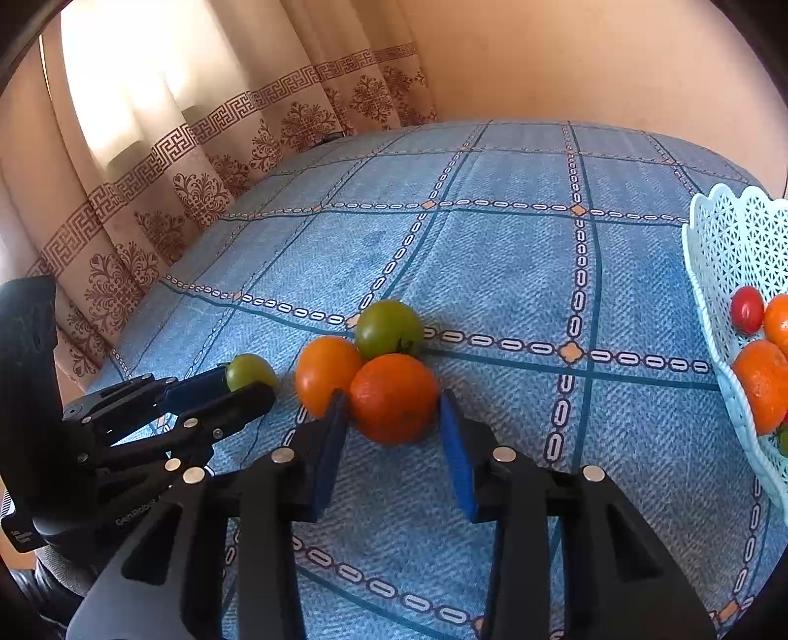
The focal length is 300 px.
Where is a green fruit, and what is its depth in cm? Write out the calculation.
Pixel: (389, 327)
Edges: (355, 332), (422, 325)
Apparent size = sqrt((422 - 355)^2 + (332 - 325)^2) = 67 px
Real size: about 3.3 cm
Distance from the camera = focal length * real size / apparent size = 300 * 3.3 / 67 = 14.8 cm
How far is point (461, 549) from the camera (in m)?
0.093
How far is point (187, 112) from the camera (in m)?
0.370
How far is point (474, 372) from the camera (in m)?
0.143
